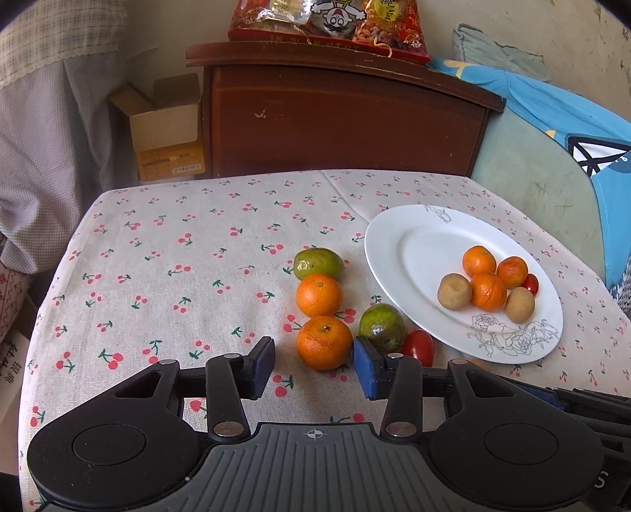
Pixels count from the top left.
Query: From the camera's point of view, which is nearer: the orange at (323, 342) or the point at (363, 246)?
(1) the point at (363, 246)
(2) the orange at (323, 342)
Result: 2
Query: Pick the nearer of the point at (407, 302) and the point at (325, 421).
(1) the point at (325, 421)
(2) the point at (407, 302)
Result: 1
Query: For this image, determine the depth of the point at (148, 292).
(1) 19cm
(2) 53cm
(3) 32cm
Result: 1
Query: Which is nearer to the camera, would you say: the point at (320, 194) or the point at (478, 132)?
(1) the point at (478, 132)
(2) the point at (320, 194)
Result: 2
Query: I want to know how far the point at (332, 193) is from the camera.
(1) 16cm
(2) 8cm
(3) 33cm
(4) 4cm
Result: 3
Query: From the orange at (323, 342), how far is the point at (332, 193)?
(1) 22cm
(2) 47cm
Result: 1
